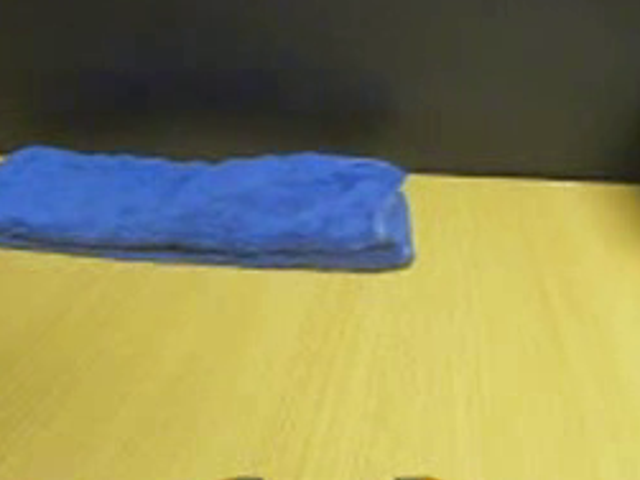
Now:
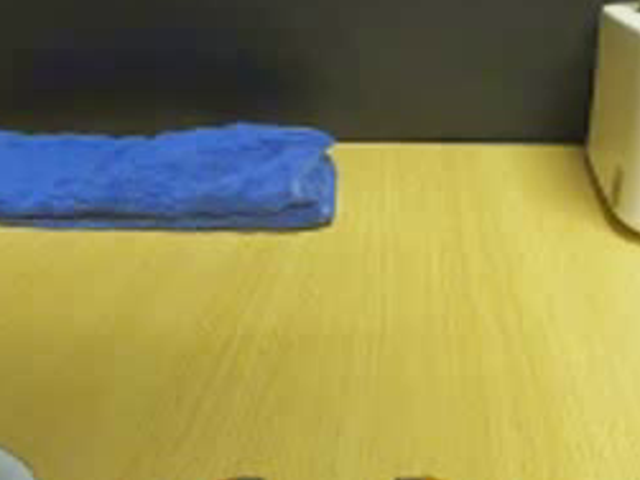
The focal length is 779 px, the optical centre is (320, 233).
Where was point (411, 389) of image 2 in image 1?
[492, 437]
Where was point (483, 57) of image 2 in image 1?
[557, 93]
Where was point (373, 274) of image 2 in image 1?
[452, 318]
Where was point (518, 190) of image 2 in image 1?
[595, 234]
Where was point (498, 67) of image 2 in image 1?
[571, 104]
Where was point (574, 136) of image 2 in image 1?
out of view
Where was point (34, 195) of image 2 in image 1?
[102, 220]
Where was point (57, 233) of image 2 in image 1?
[127, 262]
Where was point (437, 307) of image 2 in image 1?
[528, 358]
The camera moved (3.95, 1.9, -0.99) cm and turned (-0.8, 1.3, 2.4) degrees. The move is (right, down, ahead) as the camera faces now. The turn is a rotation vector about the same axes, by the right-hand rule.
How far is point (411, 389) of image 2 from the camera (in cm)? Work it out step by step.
In image 1: (492, 437)
Lens distortion: too large to triangulate
Depth ≈ 32.2 cm
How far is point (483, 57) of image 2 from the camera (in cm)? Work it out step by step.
In image 1: (557, 93)
Lens distortion: too large to triangulate
Depth ≈ 56.8 cm
